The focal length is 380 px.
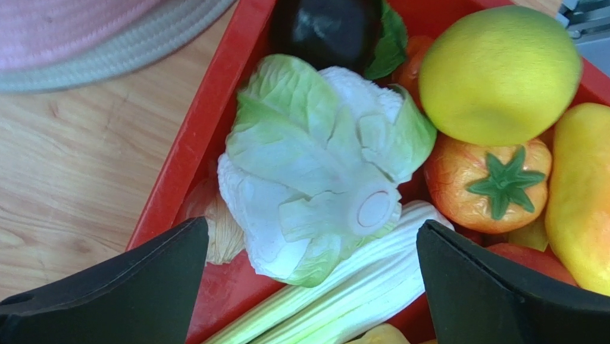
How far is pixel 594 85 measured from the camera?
0.748 feet

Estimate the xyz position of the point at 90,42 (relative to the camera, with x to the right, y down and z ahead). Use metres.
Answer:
(-0.112, -0.068, 0.202)

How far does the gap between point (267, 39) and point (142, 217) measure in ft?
0.363

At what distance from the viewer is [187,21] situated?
227mm

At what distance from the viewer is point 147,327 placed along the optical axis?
0.098 metres

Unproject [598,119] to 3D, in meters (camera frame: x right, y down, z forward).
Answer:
(0.174, -0.031, 0.223)

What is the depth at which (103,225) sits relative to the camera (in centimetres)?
23.6

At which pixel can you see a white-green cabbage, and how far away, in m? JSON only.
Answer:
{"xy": [310, 159], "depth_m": 0.174}

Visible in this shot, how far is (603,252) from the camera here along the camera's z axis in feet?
0.704

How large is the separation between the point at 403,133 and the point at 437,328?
105 millimetres

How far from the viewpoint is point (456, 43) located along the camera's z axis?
18.5 centimetres

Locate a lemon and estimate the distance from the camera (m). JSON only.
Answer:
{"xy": [499, 74], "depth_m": 0.173}

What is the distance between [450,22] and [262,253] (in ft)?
0.551

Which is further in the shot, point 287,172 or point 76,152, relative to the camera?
point 76,152

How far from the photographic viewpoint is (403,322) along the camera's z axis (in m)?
0.299

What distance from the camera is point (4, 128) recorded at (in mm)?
216

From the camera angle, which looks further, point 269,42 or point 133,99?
point 133,99
